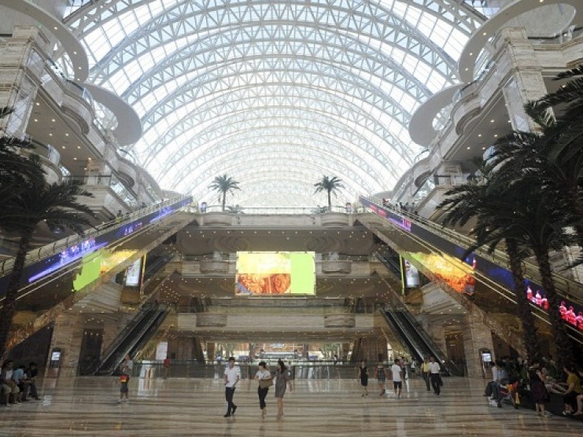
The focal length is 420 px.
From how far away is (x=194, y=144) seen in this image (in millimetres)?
66371

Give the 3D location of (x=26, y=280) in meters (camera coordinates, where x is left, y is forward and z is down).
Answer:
(9.99, 15.40, 2.33)

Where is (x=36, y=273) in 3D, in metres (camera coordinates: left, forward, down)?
(9.86, 15.83, 2.15)

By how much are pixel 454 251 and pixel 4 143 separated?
1758 centimetres

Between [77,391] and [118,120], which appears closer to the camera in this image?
[77,391]

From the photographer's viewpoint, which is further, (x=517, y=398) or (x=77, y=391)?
(x=77, y=391)

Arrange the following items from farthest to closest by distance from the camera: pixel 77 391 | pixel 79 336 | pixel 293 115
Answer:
pixel 293 115 > pixel 79 336 > pixel 77 391

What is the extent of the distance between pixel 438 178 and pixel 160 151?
4034 centimetres

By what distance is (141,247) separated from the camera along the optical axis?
2518 centimetres

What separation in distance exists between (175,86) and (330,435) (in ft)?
172

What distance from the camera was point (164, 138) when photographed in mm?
59203

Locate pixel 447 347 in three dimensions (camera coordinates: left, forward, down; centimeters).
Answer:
(-1513, 4081, 1251)

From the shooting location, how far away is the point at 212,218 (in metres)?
40.1

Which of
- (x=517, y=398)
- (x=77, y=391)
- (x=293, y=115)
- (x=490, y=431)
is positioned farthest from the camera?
(x=293, y=115)

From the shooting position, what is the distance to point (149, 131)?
57.7m

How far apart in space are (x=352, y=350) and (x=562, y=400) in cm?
4014

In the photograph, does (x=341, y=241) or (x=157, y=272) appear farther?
(x=341, y=241)

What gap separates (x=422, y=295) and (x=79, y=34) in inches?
1351

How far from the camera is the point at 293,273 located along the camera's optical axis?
40519 millimetres

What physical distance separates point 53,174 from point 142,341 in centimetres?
1245

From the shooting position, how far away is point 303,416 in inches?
403

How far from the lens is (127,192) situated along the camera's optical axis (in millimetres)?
36574

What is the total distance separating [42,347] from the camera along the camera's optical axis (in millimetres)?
29745
